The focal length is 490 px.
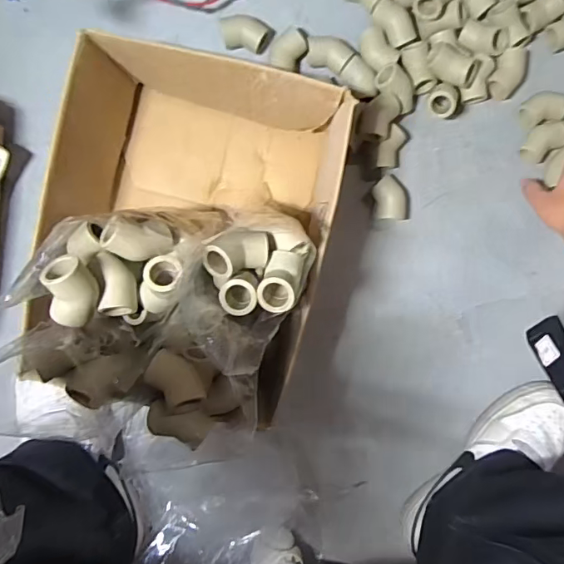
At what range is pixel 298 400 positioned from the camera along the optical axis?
0.535 metres

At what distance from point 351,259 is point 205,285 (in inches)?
8.20

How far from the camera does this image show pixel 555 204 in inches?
16.90

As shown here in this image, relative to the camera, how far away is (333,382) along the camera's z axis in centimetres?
54.3

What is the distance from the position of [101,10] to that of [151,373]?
0.391m

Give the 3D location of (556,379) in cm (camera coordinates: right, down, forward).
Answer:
(20.3, 7.3, 35.0)

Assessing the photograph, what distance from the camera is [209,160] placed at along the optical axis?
53.8cm

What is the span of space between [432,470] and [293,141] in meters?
0.398

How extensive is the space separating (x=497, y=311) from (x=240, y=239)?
327 mm

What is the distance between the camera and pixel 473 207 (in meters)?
0.524

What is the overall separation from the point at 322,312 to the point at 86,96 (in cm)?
30.4

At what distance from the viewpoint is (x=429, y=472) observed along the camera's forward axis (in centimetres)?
54.2

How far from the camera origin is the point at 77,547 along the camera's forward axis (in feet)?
1.318

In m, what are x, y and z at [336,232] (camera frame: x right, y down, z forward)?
(0.060, -0.054, 0.531)

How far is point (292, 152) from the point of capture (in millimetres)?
526

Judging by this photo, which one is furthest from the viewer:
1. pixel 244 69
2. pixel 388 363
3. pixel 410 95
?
pixel 388 363

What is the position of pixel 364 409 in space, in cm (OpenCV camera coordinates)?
(9.4, 14.5, 54.7)

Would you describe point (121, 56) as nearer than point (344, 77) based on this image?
Yes

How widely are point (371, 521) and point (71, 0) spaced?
0.640 metres

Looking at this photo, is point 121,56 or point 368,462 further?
point 368,462

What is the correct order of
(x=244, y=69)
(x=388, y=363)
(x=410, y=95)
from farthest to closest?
(x=388, y=363)
(x=410, y=95)
(x=244, y=69)

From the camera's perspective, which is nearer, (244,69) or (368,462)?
(244,69)

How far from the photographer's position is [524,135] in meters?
0.516
